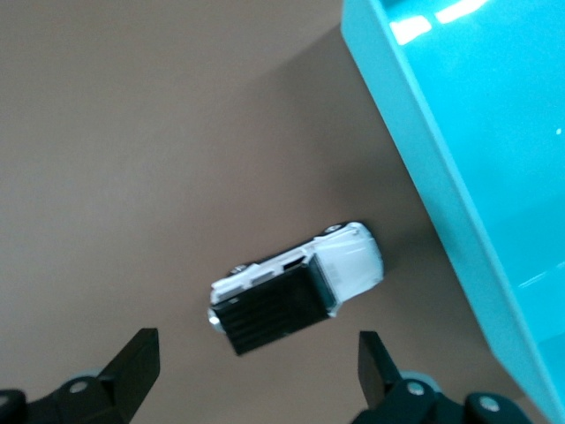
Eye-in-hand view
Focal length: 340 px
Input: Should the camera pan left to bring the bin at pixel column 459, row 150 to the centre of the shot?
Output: no
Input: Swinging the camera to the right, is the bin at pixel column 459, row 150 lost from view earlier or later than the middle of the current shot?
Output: later
